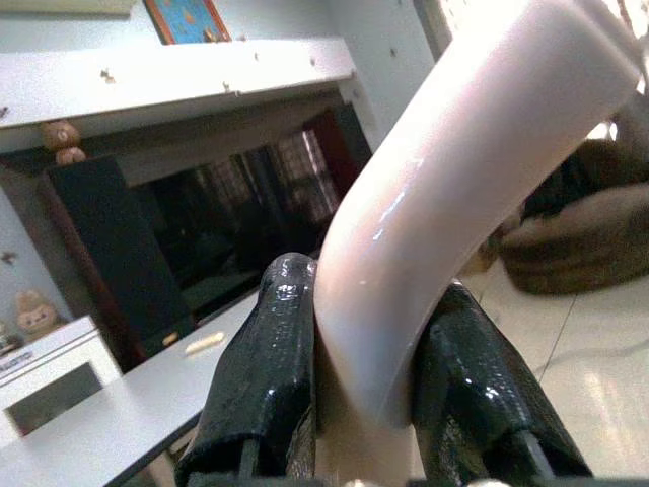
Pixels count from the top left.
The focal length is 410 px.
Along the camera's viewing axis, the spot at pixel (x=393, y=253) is 6 centimeters out.
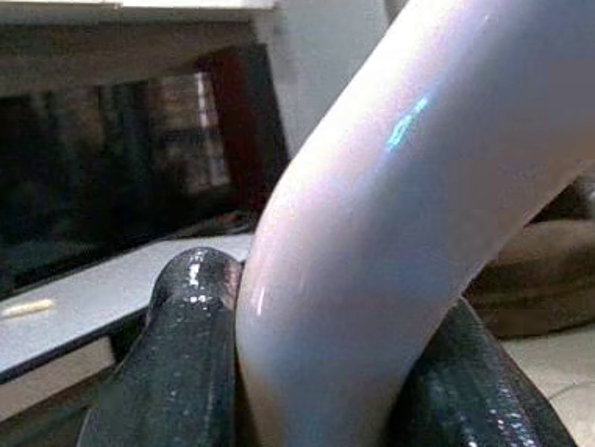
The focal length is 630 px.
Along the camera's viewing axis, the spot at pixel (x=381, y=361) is 6 centimeters out.
